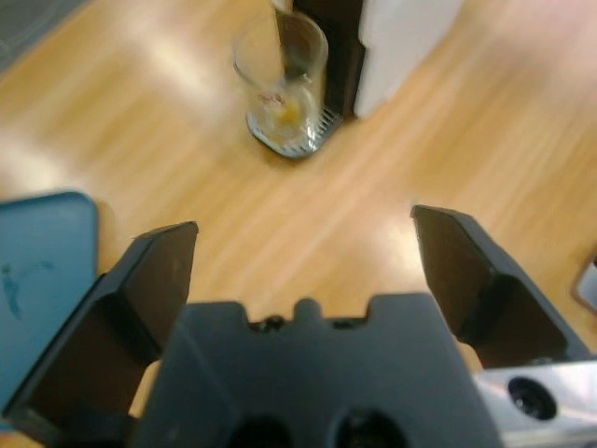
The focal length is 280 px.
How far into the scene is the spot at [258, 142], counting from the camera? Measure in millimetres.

It's roughly 309 mm from the lens.

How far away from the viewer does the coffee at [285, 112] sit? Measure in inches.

It's about 9.1 in away.

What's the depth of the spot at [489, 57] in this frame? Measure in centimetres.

I'd say 32.6 cm.

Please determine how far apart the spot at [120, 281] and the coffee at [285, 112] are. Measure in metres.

Best guess: 0.199 m.

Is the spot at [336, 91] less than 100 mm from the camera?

No

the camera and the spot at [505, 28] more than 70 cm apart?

No

